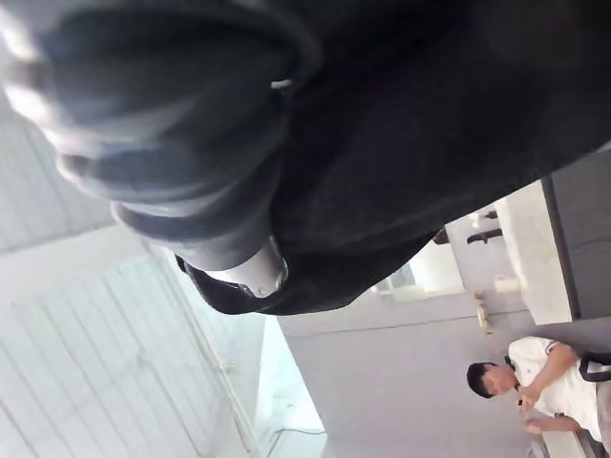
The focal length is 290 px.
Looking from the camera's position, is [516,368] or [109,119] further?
[516,368]

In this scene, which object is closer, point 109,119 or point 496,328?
point 109,119

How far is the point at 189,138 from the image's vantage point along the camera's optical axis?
113 millimetres

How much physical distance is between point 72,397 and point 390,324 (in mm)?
2025

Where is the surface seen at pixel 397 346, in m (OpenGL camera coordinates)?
(0.715, -0.767, -2.067)

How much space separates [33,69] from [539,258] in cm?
181.5

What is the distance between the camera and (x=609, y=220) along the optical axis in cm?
118.7

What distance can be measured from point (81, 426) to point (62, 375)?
32.0 centimetres

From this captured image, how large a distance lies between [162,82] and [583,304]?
1.88m

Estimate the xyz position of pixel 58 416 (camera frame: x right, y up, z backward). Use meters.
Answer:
(-1.328, -0.982, -1.577)

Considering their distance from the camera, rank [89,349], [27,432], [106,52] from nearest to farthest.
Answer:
[106,52], [27,432], [89,349]

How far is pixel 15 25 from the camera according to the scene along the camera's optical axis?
67mm

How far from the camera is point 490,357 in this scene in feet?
6.09

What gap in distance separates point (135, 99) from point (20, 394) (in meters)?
2.14

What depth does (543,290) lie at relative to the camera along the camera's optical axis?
4.790ft

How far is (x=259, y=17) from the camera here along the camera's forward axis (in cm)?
9.7

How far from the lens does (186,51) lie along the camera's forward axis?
9.7cm

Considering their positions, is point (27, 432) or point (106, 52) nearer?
point (106, 52)

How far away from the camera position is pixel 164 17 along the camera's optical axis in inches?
3.25

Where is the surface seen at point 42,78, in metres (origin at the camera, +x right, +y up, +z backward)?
(-0.075, 0.047, -0.083)

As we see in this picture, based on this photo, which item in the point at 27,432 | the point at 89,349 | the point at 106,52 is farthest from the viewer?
the point at 89,349

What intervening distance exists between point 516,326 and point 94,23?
2.24 metres

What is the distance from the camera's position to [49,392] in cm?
157.5
